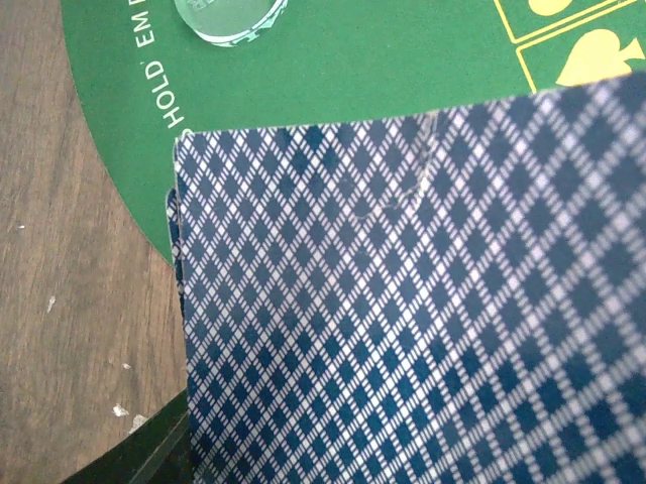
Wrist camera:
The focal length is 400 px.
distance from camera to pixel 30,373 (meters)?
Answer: around 0.226 meters
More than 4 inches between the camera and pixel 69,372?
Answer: yes
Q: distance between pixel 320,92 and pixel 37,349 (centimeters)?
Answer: around 21.5 centimeters
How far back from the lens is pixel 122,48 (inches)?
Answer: around 8.5 inches
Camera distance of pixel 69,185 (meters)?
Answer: around 0.223 meters
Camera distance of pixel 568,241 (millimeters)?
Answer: around 43 millimeters
